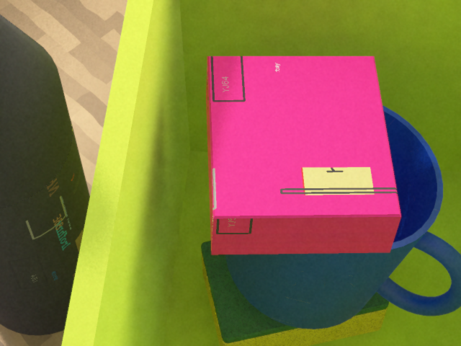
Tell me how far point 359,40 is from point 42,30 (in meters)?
0.258

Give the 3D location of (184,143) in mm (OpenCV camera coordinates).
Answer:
(-27, -17, 605)

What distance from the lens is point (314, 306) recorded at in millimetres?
506

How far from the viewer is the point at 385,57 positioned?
543 millimetres

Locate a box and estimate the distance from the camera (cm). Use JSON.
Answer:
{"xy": [298, 156], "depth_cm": 43.3}

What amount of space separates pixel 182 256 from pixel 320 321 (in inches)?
4.54

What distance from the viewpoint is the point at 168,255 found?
56.6 cm

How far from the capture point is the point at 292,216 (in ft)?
1.362

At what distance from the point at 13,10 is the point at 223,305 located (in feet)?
0.933

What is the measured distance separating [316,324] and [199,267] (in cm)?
10.2

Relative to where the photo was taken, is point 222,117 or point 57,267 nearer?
point 222,117

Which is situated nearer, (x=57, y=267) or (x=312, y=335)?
(x=57, y=267)

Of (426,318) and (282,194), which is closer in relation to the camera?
(282,194)

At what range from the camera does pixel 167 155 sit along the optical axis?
20.50 inches

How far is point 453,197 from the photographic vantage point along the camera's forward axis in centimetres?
62.5

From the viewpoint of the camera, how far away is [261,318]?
1.785ft

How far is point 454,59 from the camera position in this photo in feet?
1.767

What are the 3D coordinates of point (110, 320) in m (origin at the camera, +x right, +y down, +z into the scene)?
(-0.045, 0.055, 0.380)
